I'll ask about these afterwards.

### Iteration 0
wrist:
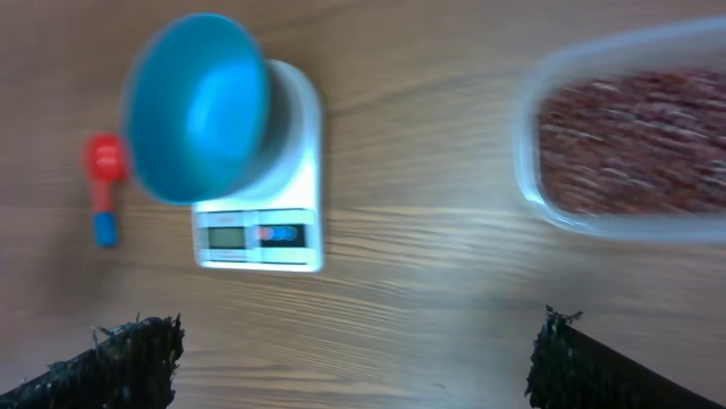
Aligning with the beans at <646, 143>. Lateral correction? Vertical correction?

179 millimetres right and 10 millimetres up


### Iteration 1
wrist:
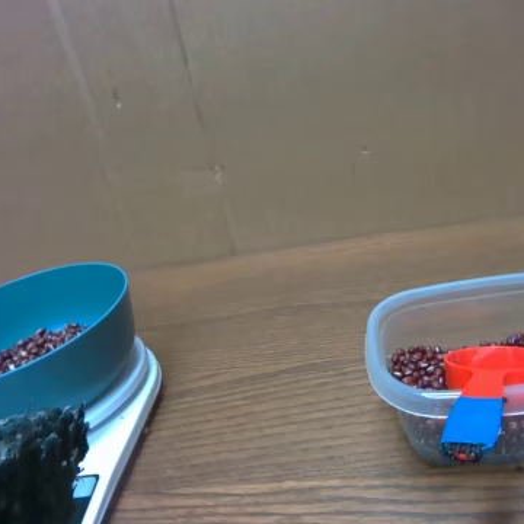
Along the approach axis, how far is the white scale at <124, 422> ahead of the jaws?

193 millimetres

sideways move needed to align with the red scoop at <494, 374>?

95 millimetres right

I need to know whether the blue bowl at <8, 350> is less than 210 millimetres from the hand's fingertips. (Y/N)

N

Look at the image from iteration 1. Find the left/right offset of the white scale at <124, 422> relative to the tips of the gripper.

143 millimetres left

